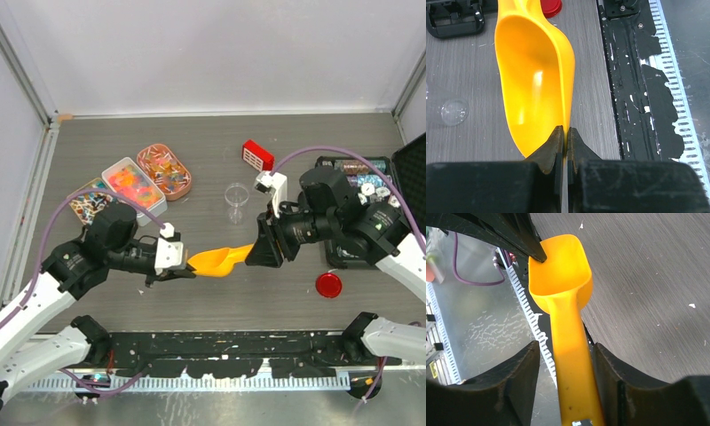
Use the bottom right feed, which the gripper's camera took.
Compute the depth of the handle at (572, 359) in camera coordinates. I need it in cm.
around 12.2 centimetres
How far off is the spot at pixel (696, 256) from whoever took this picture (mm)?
around 323 millimetres
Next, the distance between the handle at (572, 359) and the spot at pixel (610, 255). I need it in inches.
around 12.9 inches
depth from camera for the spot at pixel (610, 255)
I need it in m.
around 0.397 metres
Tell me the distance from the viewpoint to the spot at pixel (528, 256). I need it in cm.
around 21.2 centimetres
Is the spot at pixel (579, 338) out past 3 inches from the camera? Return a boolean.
true
